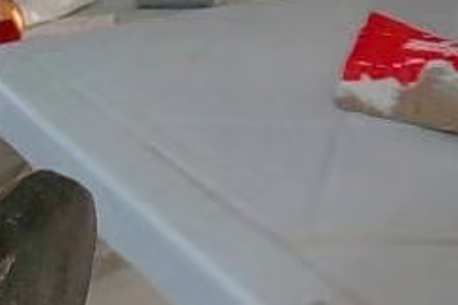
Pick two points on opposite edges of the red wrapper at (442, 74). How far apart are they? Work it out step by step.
Physical size ≈ 4.8 cm
Edge pixels: (425, 124), (454, 41)
Apparent size = √((454 - 425)² + (124 - 41)²) = 88 px
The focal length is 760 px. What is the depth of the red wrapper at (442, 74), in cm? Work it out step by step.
Depth = focal length · physical size / apparent size = 760 · 4.8 / 88 = 41.5 cm
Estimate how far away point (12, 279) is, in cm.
7.2
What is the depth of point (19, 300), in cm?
7.3
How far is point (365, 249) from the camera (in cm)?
30.6
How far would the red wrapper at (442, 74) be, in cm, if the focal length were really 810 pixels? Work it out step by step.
Depth = focal length · physical size / apparent size = 810 · 4.8 / 88 = 44.2 cm
